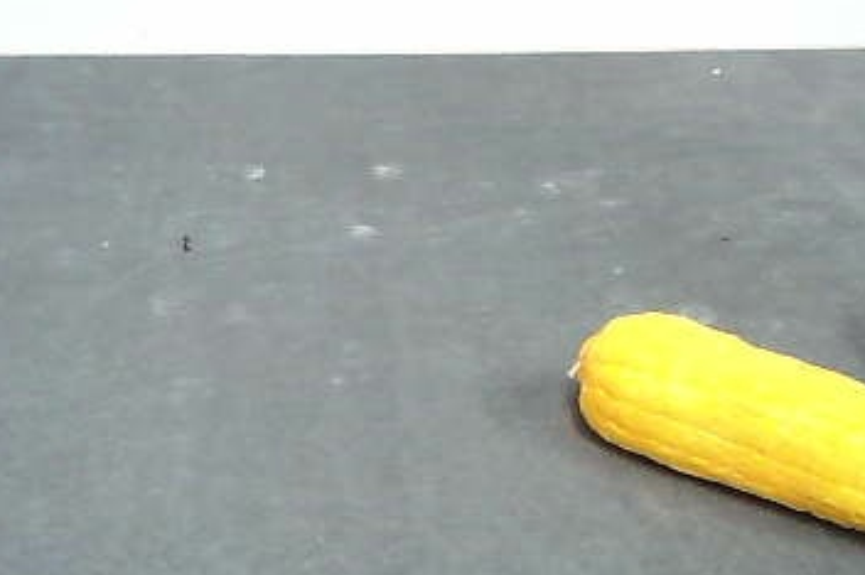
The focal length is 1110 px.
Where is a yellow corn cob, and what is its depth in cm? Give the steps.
Pixel: (716, 406)
Endpoints: (788, 504), (835, 372)
Apparent size = √((835 - 788)² + (504 - 372)²) = 140 px
Physical size ≈ 4.2 cm
Distance from the camera = focal length · physical size / apparent size = 1110 · 4.2 / 140 = 33.3 cm
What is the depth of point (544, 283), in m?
0.446
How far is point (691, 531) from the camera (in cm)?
32.0
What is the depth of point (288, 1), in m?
0.671
